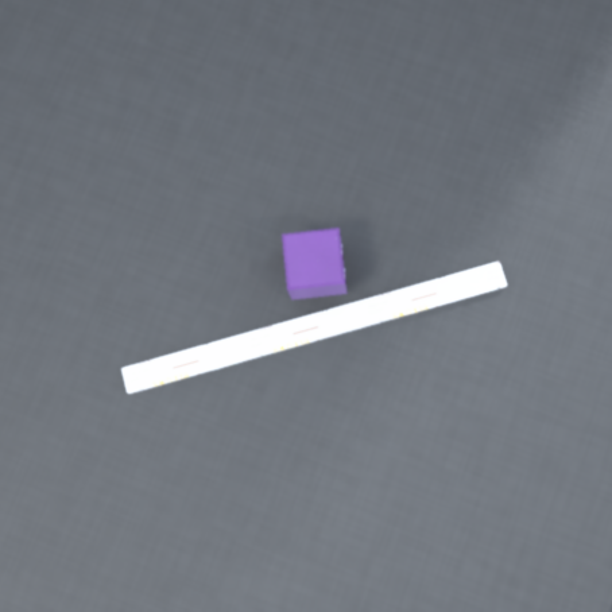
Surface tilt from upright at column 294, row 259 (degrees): 89°
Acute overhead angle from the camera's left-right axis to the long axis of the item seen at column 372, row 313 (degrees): 15°
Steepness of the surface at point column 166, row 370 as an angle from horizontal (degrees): 0°
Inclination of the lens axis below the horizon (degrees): 79°
